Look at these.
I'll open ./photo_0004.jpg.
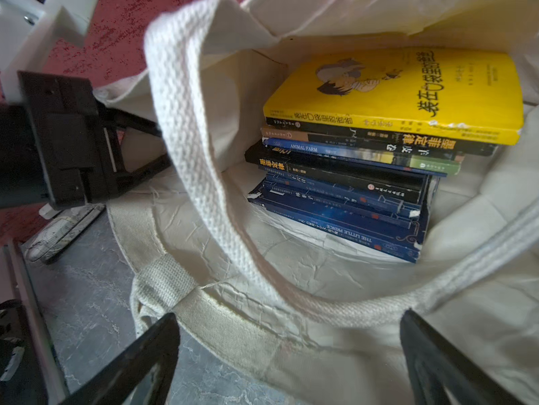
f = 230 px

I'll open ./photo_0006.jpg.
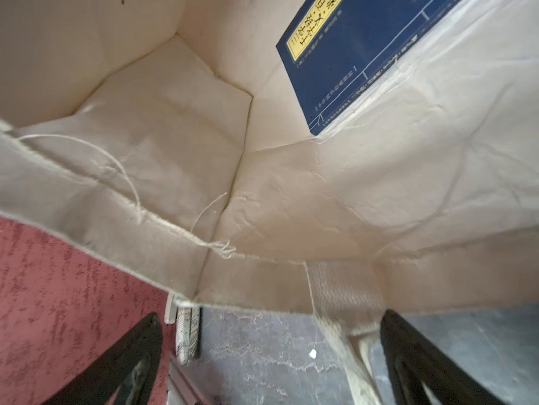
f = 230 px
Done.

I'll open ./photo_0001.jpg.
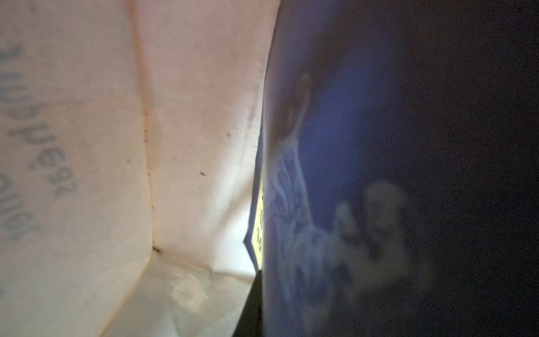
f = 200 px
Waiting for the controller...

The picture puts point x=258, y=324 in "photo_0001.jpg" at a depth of 6.5 cm.
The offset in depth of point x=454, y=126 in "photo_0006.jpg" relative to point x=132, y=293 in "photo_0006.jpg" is -38.7 cm.
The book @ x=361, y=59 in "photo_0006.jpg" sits 18.5 cm from the camera.
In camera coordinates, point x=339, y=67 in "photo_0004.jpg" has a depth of 24.5 cm.
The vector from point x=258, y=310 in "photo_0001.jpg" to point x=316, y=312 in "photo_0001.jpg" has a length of 2.1 cm.
